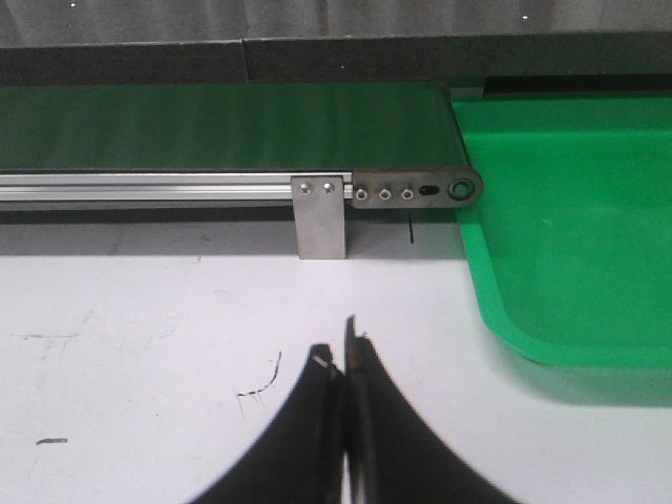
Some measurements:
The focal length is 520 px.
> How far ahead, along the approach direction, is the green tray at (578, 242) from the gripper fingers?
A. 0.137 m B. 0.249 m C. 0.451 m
B. 0.249 m
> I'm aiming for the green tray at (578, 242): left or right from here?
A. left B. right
B. right
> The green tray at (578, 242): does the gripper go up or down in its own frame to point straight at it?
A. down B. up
A. down
